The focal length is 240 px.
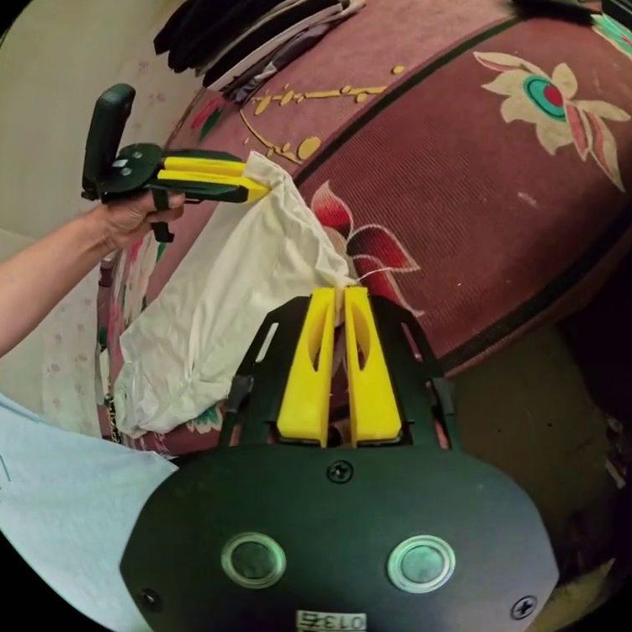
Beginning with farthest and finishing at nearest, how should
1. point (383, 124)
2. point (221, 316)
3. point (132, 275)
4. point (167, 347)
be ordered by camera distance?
point (132, 275)
point (167, 347)
point (221, 316)
point (383, 124)

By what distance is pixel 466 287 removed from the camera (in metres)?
0.175

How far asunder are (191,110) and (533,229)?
2.159 meters

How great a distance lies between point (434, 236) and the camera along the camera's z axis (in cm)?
19.0

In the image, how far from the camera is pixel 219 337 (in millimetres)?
337

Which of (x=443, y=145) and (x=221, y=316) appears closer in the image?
(x=443, y=145)

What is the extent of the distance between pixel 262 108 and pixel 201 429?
73.3cm

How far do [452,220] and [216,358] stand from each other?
0.344 meters

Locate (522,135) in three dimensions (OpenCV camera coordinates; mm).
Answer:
(197, -172, 127)

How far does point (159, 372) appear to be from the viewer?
1.736 feet

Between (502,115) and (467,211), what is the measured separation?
12.8 cm

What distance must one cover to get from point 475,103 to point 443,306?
23.2 centimetres

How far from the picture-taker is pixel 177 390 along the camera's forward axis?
0.448 m

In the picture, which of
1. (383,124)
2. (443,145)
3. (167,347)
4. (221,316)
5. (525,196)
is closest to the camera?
(525,196)

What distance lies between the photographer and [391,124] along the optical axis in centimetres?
21.4

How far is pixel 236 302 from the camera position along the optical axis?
0.320 meters

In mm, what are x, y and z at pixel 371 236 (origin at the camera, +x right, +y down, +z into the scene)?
(56, -81, 228)

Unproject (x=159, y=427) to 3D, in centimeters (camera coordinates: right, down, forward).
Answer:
(-41.2, 29.8, 51.5)

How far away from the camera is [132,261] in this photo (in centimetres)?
124.3

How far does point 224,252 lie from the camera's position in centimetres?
34.5

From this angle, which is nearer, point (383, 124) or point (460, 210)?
point (460, 210)

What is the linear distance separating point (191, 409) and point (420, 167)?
1.647 ft

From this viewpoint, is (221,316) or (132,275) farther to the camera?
(132,275)
